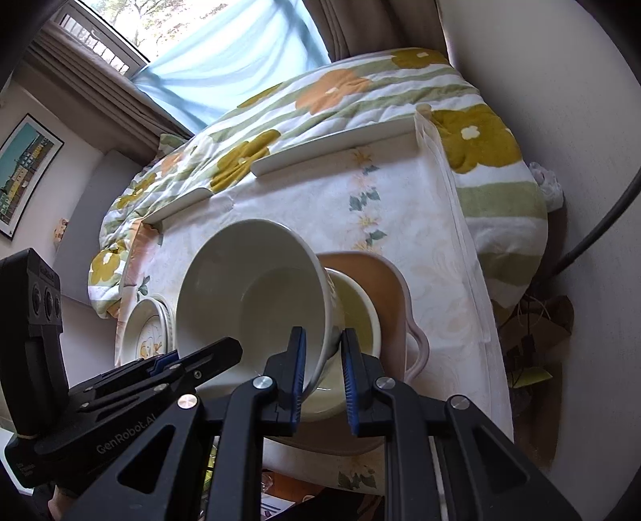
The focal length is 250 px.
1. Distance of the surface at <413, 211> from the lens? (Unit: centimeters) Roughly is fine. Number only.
23
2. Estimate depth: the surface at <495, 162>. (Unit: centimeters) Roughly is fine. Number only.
36
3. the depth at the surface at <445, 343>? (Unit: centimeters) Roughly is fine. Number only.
18
